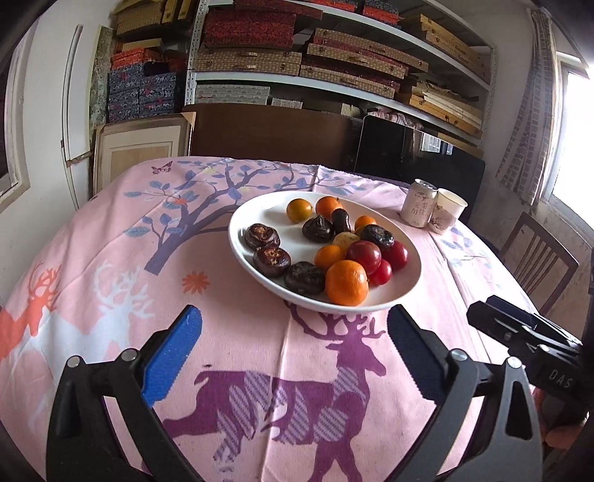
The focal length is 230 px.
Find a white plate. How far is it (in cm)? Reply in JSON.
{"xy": [267, 208], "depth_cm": 34.6}
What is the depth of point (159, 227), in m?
0.294
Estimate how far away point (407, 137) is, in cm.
101.1
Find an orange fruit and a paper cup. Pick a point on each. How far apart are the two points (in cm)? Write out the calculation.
Orange fruit: pixel (347, 287), depth ≈ 19.8 cm
Paper cup: pixel (448, 208), depth ≈ 38.0 cm
Offset across the image ≈ 28.6 cm
Depth offset = 38.0 - 19.8 = 18.2 cm
Straight-line distance = sqrt(offset across the image^2 + depth offset^2) = sqrt(28.6^2 + 18.2^2) = 33.9 cm
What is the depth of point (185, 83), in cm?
88.0
